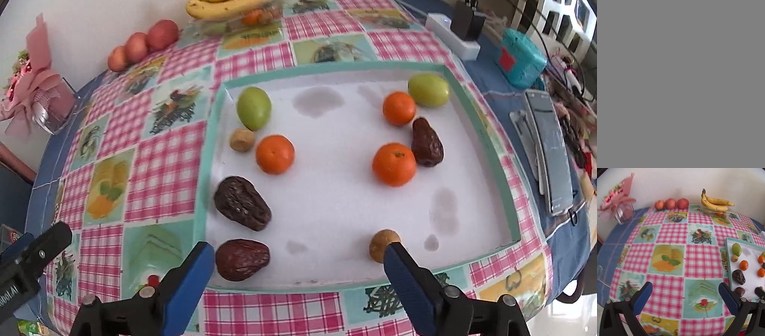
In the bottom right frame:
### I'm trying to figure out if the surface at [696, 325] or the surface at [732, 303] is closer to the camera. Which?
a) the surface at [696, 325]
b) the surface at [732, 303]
b

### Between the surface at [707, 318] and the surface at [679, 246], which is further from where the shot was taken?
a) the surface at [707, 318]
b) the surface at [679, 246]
b

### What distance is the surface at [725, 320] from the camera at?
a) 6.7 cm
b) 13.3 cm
b

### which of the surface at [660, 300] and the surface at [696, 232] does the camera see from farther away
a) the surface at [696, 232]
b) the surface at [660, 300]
a

